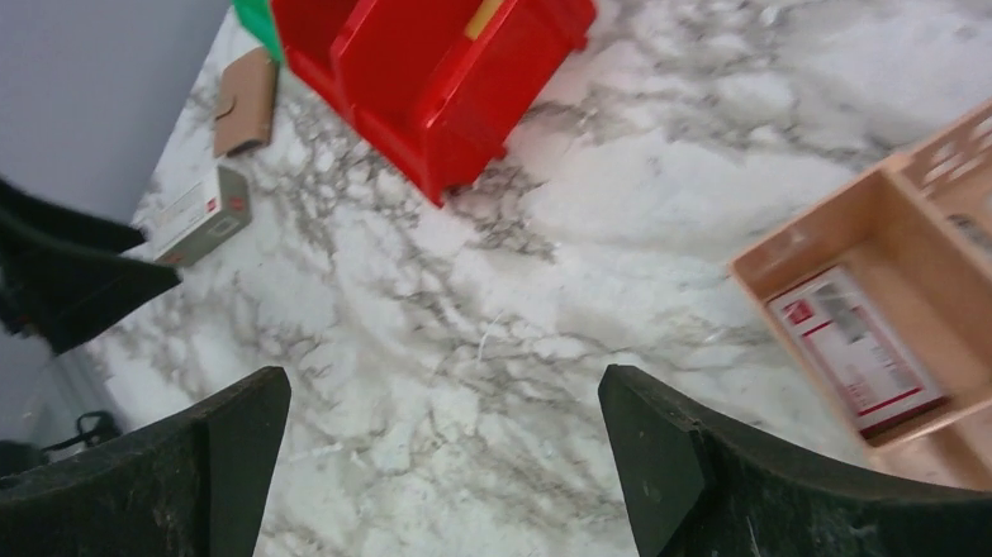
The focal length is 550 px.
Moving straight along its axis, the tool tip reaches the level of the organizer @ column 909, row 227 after 74 millimetres.
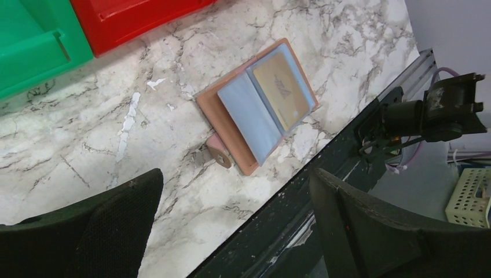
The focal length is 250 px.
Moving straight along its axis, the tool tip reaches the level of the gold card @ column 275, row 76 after 176 millimetres.
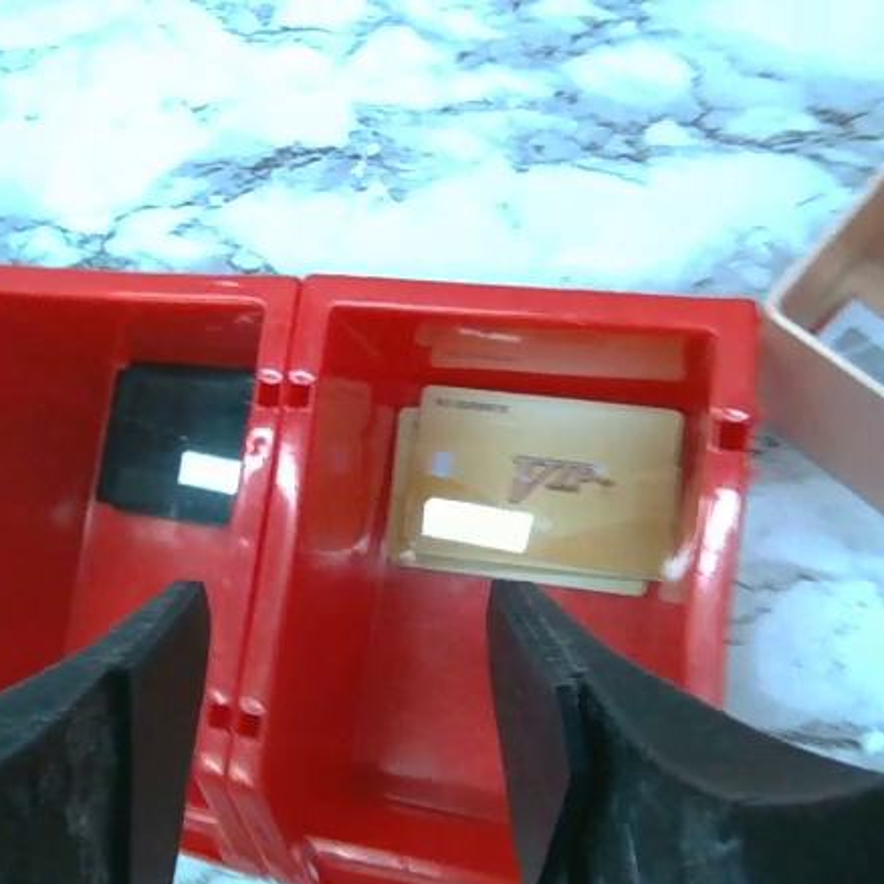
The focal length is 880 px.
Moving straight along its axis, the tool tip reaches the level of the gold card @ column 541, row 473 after 107 millimetres.
